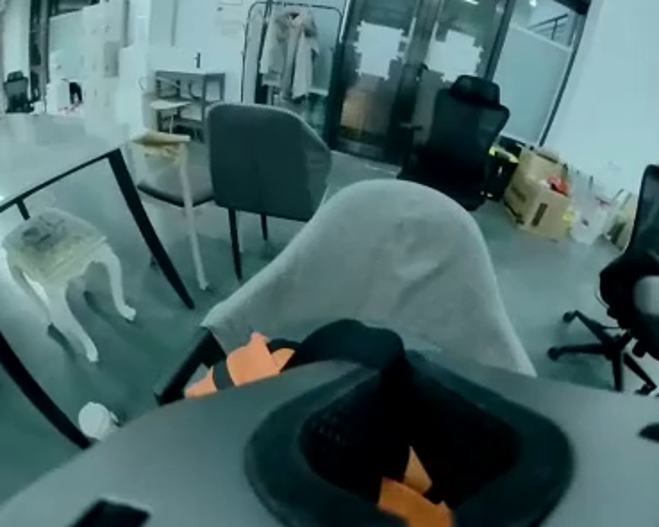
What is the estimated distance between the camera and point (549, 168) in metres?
1.951

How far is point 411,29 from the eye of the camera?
6.703 ft

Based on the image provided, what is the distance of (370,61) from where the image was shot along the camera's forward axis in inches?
92.62

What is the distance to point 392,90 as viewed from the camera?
2.467 meters

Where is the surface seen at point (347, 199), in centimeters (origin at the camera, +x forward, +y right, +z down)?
(41.2, 2.6, -9.9)

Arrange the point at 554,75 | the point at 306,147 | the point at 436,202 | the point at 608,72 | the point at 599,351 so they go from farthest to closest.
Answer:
the point at 554,75 → the point at 608,72 → the point at 599,351 → the point at 306,147 → the point at 436,202

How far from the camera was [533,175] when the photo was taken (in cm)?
202.7

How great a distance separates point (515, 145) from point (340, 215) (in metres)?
3.163

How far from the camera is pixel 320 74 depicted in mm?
2474

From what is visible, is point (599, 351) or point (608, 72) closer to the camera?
point (599, 351)

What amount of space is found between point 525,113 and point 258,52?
123.60 inches

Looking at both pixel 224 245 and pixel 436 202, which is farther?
pixel 224 245

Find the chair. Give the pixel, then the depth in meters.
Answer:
[397,261], 0.445 meters

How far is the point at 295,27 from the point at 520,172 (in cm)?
265.2

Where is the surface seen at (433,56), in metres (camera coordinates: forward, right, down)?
(2.143, 0.993, -2.149)

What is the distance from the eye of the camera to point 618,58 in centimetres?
123.5

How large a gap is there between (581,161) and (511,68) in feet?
4.344

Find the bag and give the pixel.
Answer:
(250, 359)

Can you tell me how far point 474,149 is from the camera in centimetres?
148.8
